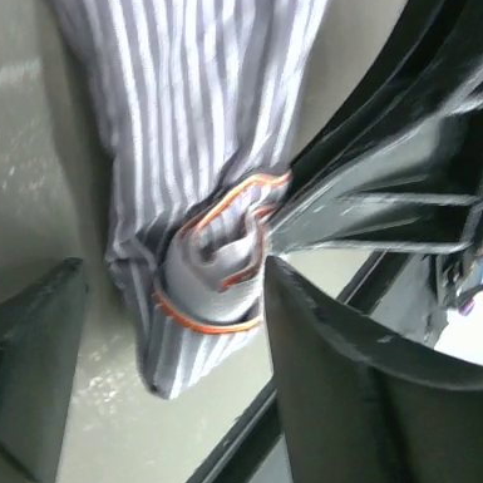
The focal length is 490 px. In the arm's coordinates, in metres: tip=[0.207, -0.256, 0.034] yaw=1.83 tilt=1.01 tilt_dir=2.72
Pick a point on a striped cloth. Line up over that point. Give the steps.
Striped cloth: at (192, 5)
Where the gripper would land: (168, 268)
Offset right in the picture: about 0.007 m
Offset up in the picture: about 0.078 m
Picture right, in the arm's axes = (cos(yaw), sin(yaw)) = (cos(1.83), sin(1.83)) = (-0.256, 0.967)
Picture up, in the arm's axes = (-sin(yaw), cos(yaw)) = (-0.967, -0.256)
Move = offset right * picture right + offset up * picture up = 0.007 * (-0.256, 0.967) + 0.078 * (-0.967, -0.256) = (-0.077, -0.013) m
Target = tip + move = (0.207, -0.256) + (-0.077, -0.013) = (0.130, -0.269) m
Length of the move = sqrt((-0.077)^2 + (-0.013)^2) = 0.078 m
Already lined up (within 0.02 m)? 0.078 >= 0.02, so no
